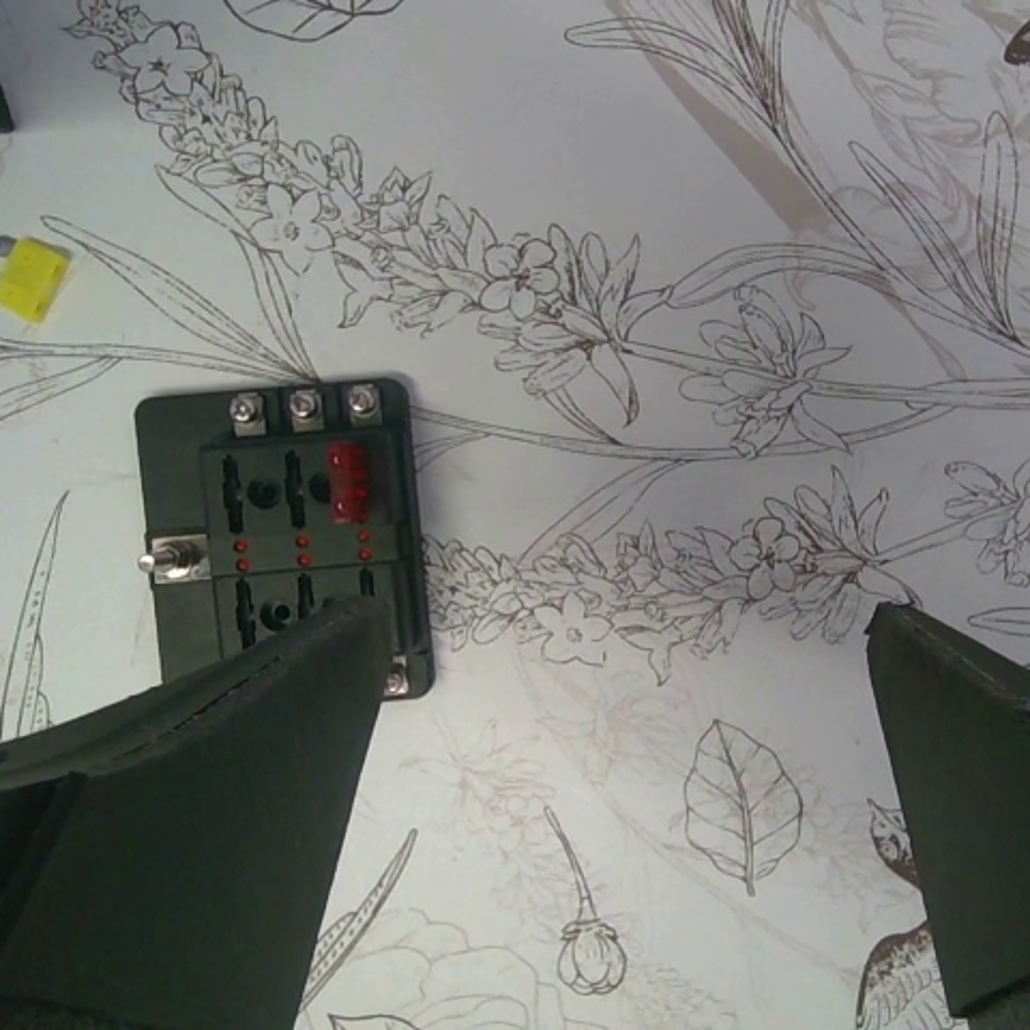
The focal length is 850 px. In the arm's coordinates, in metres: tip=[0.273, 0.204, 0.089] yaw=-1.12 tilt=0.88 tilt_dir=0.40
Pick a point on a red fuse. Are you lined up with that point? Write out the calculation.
Red fuse: pixel (350, 483)
Where the gripper would land if lowered vertically: (605, 586)
Offset right in the picture: about -0.060 m
Offset up in the picture: about 0.027 m
Picture right, in the arm's axes = (cos(yaw), sin(yaw)) = (cos(-1.12), sin(-1.12)) = (0.436, -0.900)
Picture up, in the arm's axes = (-sin(yaw), cos(yaw)) = (0.900, 0.436)
Move = offset right * picture right + offset up * picture up = -0.060 * (0.436, -0.900) + 0.027 * (0.900, 0.436) = (-0.002, 0.066) m
Goal = tip + move = (0.273, 0.204) + (-0.002, 0.066) = (0.271, 0.270) m
Distance to move = sqrt((-0.002)^2 + 0.066^2) = 0.066 m
Lined up (within 0.02 m)? 0.066 >= 0.02, so no
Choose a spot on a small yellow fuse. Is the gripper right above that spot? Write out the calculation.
Small yellow fuse: pixel (26, 284)
Where the gripper would land if lowered vertically: (605, 586)
Offset right in the picture: about -0.151 m
Offset up in the picture: about 0.080 m
Picture right, in the arm's axes = (cos(yaw), sin(yaw)) = (cos(-1.12), sin(-1.12)) = (0.436, -0.900)
Picture up, in the arm's axes = (-sin(yaw), cos(yaw)) = (0.900, 0.436)
Move = offset right * picture right + offset up * picture up = -0.151 * (0.436, -0.900) + 0.080 * (0.900, 0.436) = (0.006, 0.171) m
Goal = tip + move = (0.273, 0.204) + (0.006, 0.171) = (0.279, 0.375) m
Distance to move = sqrt(0.006^2 + 0.171^2) = 0.171 m
Lined up (within 0.02 m)? 0.171 >= 0.02, so no
